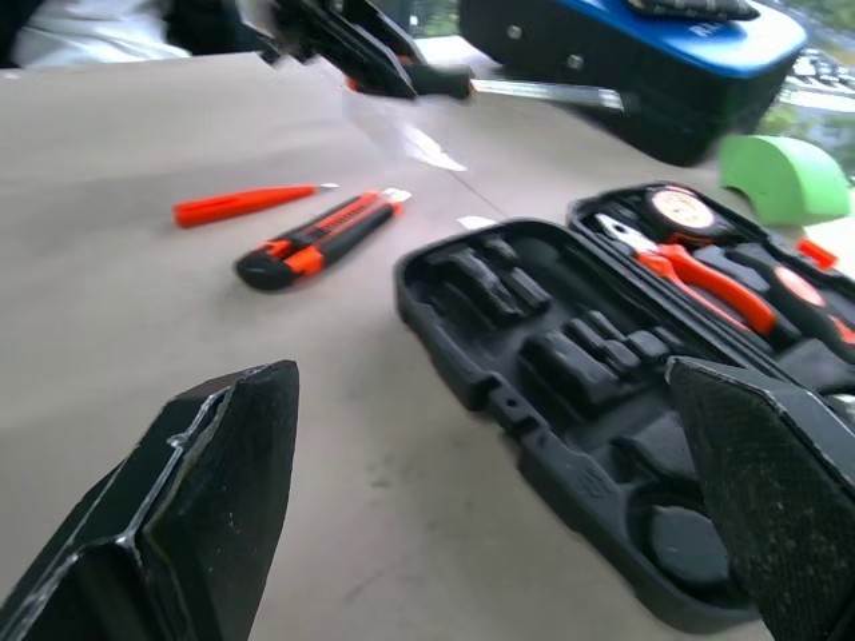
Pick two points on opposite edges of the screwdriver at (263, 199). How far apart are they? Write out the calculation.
True size ≈ 12.8 cm
Endpoints: (173, 217), (336, 185)
Size in the image = √((336 - 173)² + (217 - 185)²) = 166 px
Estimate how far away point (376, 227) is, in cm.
37.6
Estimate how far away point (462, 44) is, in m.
0.637
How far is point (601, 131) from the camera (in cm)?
55.6
